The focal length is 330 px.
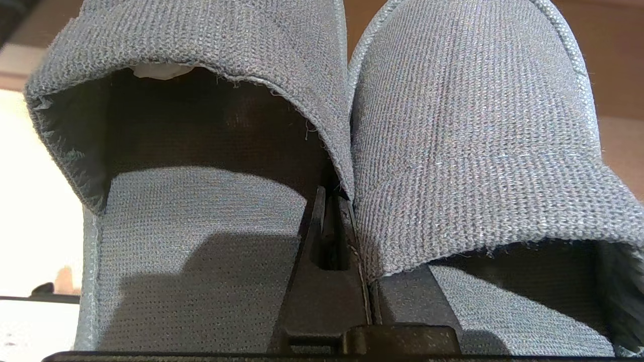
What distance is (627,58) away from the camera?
832mm

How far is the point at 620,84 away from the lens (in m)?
0.806

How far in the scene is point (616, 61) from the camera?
82.9 cm

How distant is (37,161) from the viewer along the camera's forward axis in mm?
690

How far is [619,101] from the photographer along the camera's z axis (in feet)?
2.591

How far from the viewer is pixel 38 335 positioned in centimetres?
36.7

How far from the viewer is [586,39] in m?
0.848
